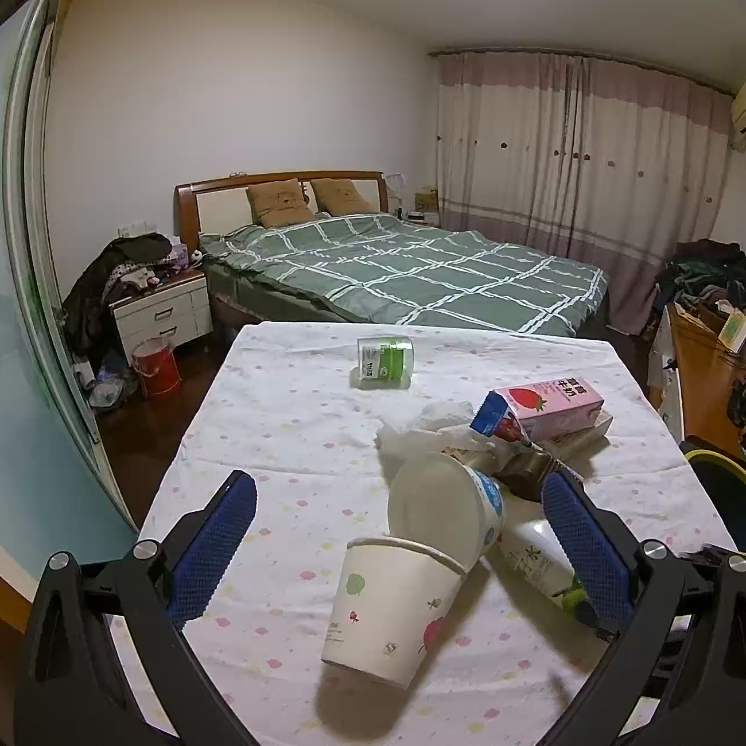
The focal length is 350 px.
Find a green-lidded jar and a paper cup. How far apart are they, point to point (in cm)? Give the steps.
Green-lidded jar: pixel (384, 358), depth ≈ 45.9 cm
Paper cup: pixel (396, 586), depth ≈ 17.8 cm
Difference across the image ≈ 14.6 cm
Depth difference = 45.9 - 17.8 = 28.1 cm
Straight-line distance = √(difference across the image² + depth difference²) = √(14.6² + 28.1²) = 31.7 cm
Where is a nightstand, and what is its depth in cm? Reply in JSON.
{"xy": [176, 309], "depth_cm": 170.2}
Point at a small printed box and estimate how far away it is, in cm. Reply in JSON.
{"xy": [543, 410], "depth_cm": 32.0}
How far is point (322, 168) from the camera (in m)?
2.53
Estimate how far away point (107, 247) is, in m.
1.35
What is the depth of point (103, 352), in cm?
146.4
